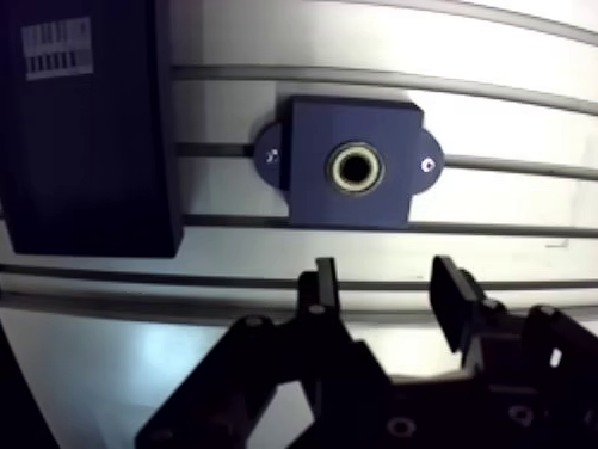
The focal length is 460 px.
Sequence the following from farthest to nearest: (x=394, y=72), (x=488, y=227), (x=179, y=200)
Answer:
1. (x=488, y=227)
2. (x=179, y=200)
3. (x=394, y=72)

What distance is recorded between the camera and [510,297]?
341 mm

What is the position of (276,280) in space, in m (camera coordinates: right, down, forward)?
(-0.017, 0.040, 0.333)

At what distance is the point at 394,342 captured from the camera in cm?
34.7

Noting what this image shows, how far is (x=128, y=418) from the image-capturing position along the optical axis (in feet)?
1.28

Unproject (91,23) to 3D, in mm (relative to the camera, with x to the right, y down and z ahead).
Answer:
(-124, -120, 234)

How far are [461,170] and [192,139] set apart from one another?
0.17 metres

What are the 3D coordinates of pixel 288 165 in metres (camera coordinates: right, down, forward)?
(-0.006, -0.035, 0.269)

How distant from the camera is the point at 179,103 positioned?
0.27 m

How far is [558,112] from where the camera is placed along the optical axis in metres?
0.27

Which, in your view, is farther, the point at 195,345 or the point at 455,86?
the point at 195,345

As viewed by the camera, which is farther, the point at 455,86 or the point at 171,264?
the point at 171,264

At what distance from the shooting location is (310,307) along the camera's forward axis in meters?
0.14

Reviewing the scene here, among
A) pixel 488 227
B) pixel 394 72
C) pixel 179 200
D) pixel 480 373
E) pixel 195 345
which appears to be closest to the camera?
pixel 480 373

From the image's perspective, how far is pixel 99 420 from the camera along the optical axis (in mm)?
393

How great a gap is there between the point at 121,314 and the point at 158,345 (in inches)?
1.52

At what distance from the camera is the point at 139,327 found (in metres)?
0.33

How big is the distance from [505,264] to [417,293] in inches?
2.88

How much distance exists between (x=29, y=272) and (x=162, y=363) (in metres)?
0.13

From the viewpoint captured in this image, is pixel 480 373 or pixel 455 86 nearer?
pixel 480 373

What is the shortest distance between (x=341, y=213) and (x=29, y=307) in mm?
265

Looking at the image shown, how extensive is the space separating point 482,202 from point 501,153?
3.8 centimetres

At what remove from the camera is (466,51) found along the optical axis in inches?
9.95
